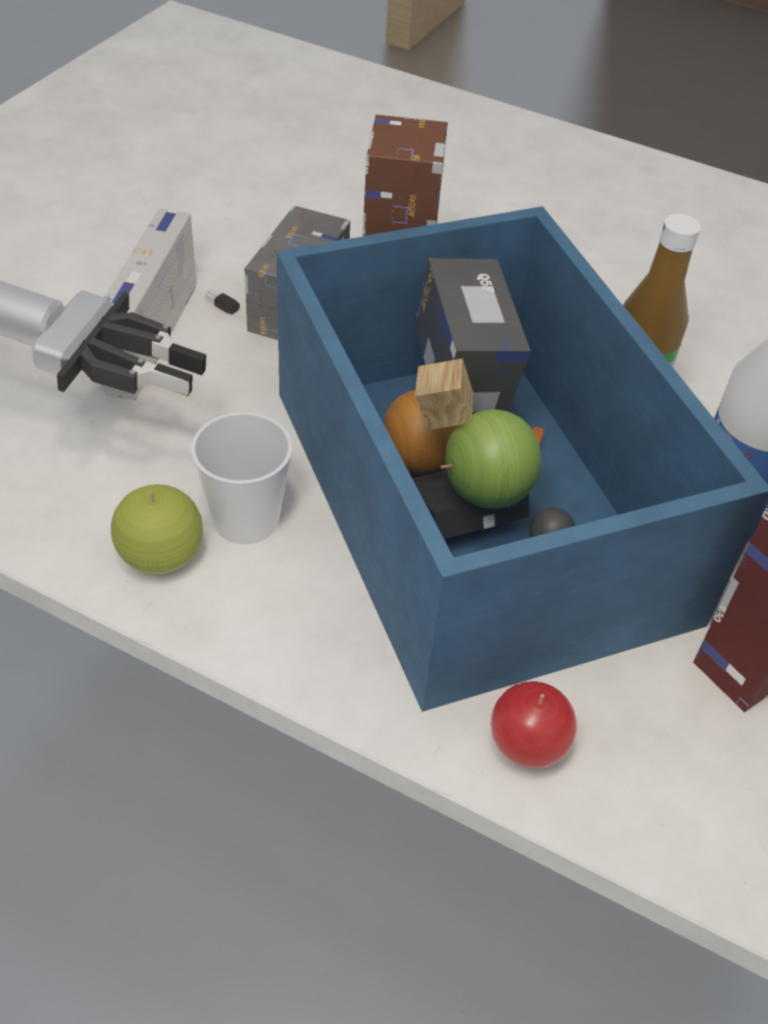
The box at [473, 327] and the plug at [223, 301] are 0.34 metres apart.
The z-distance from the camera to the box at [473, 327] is 0.93 metres.
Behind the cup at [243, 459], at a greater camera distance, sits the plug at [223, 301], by 0.19 metres.
